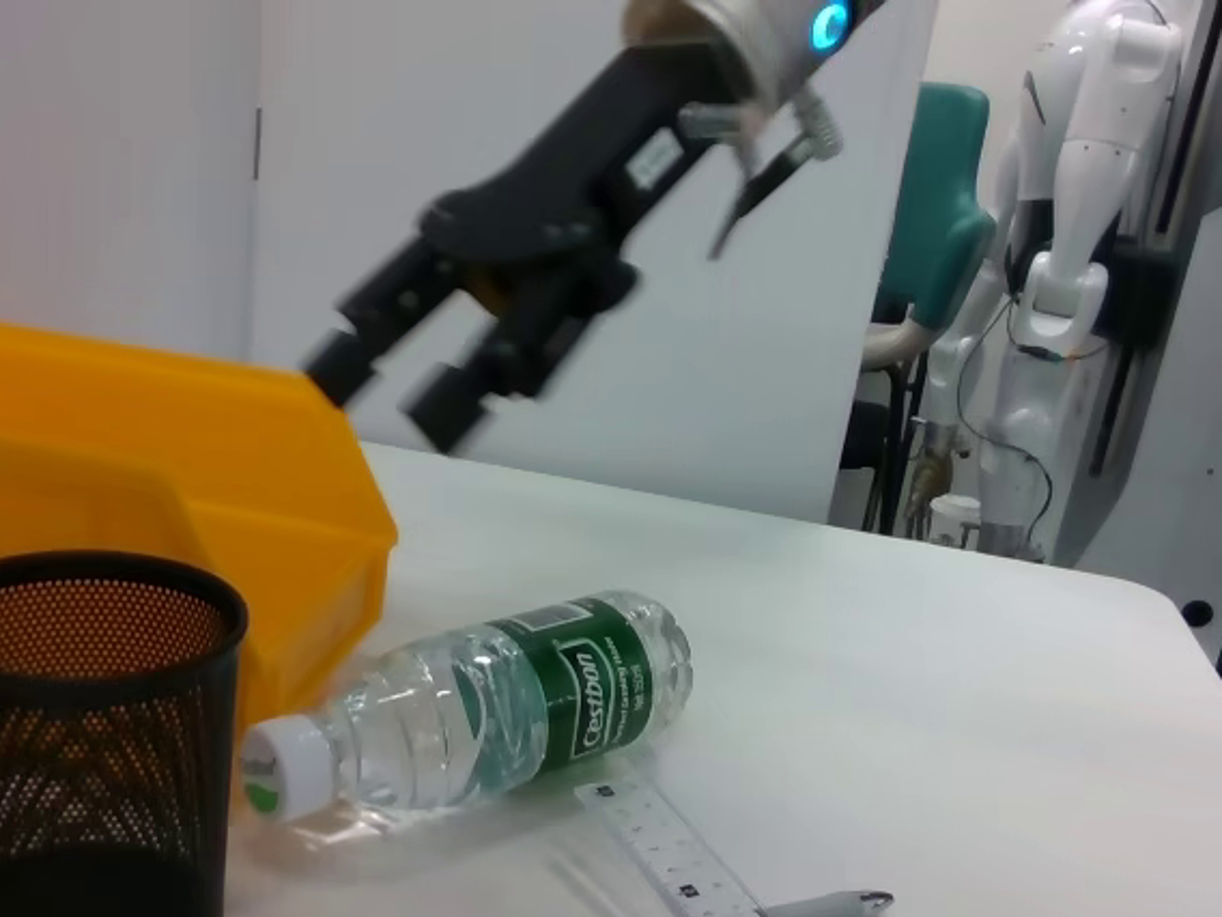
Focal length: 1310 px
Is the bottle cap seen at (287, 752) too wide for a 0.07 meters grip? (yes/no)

No.

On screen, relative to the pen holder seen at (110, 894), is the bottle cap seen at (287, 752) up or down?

Up.

